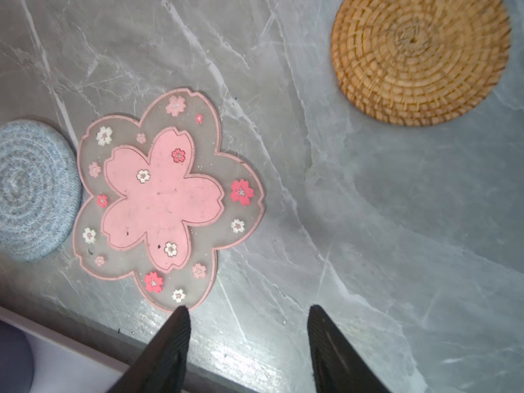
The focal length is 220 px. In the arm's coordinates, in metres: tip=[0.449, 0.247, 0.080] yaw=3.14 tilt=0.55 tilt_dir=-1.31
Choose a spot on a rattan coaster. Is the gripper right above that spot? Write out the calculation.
Rattan coaster: at (421, 55)
Spot straight below the gripper: (260, 272)
Offset right in the picture ≈ 0.106 m
Offset up in the picture ≈ 0.134 m
Picture right, in the arm's axes = (cos(yaw), sin(yaw)) = (cos(3.14), sin(3.14)) = (-1.000, 0.002)
Picture up, in the arm's axes = (-sin(yaw), cos(yaw)) = (-0.002, -1.000)
Move = offset right * picture right + offset up * picture up = 0.106 * (-1.000, 0.002) + 0.134 * (-0.002, -1.000) = (-0.106, -0.134) m
Goal = tip + move = (0.449, 0.247) + (-0.106, -0.134) = (0.343, 0.113) m
Length of the move = sqrt((-0.106)^2 + (-0.134)^2) = 0.171 m
Lined up (within 0.02 m)? 0.171 >= 0.02, so no
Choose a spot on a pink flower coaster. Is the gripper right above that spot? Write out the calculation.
Pink flower coaster: at (173, 206)
Spot straight below the gripper: (260, 272)
Offset right in the picture ≈ -0.065 m
Offset up in the picture ≈ 0.044 m
Picture right, in the arm's axes = (cos(yaw), sin(yaw)) = (cos(3.14), sin(3.14)) = (-1.000, 0.002)
Picture up, in the arm's axes = (-sin(yaw), cos(yaw)) = (-0.002, -1.000)
Move = offset right * picture right + offset up * picture up = -0.065 * (-1.000, 0.002) + 0.044 * (-0.002, -1.000) = (0.065, -0.044) m
Goal = tip + move = (0.449, 0.247) + (0.065, -0.044) = (0.514, 0.203) m
Length of the move = sqrt(0.065^2 + (-0.044)^2) = 0.078 m
Lined up (within 0.02 m)? 0.078 >= 0.02, so no
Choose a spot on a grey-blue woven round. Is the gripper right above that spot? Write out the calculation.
Grey-blue woven round: at (24, 182)
Spot straight below the gripper: (260, 272)
Offset right in the picture ≈ -0.195 m
Offset up in the picture ≈ 0.063 m
Picture right, in the arm's axes = (cos(yaw), sin(yaw)) = (cos(3.14), sin(3.14)) = (-1.000, 0.002)
Picture up, in the arm's axes = (-sin(yaw), cos(yaw)) = (-0.002, -1.000)
Move = offset right * picture right + offset up * picture up = -0.195 * (-1.000, 0.002) + 0.063 * (-0.002, -1.000) = (0.195, -0.063) m
Goal = tip + move = (0.449, 0.247) + (0.195, -0.063) = (0.644, 0.184) m
Length of the move = sqrt(0.195^2 + (-0.063)^2) = 0.205 m
Lined up (within 0.02 m)? 0.205 >= 0.02, so no
